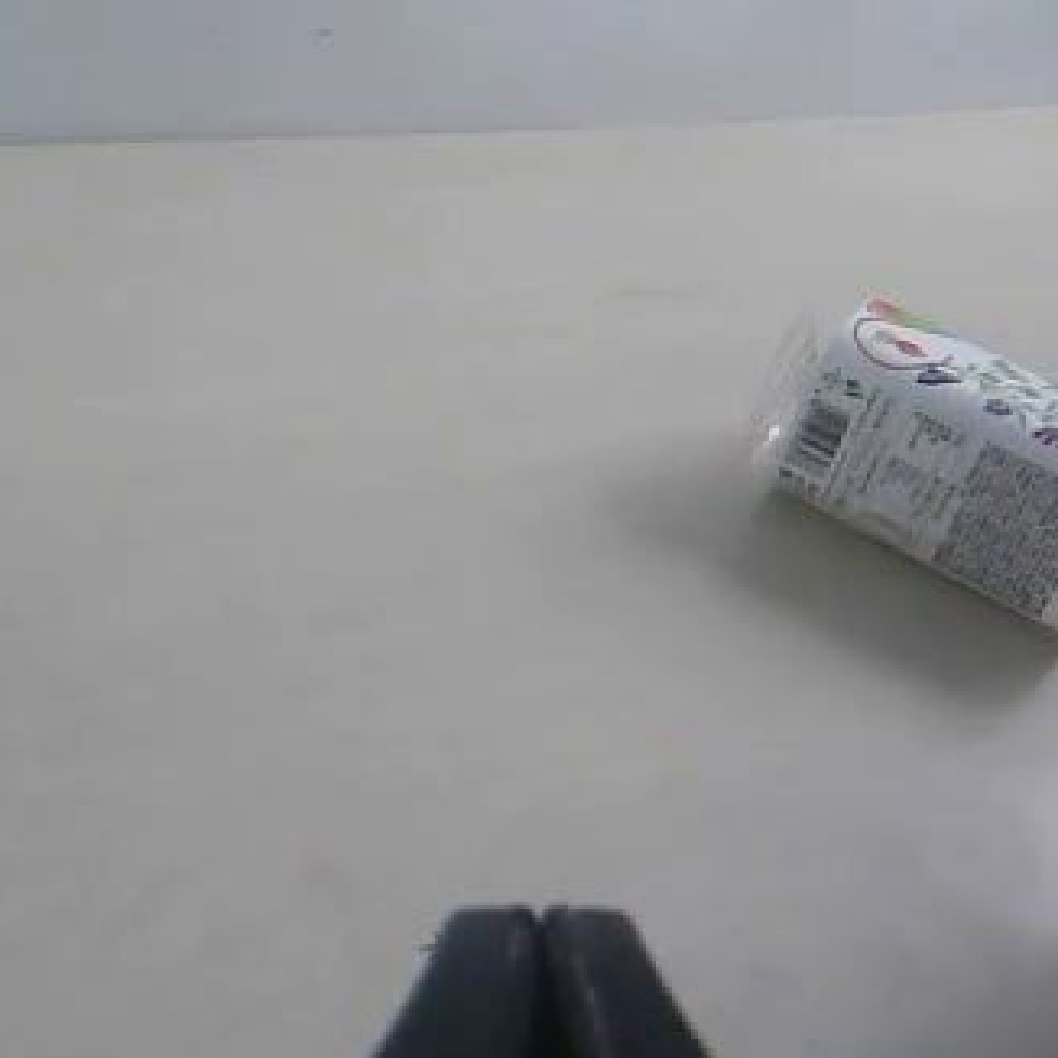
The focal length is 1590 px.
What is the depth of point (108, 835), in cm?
35.5
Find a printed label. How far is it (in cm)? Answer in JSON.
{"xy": [991, 472], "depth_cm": 48.5}
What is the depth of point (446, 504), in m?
0.48
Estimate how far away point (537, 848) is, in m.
0.38
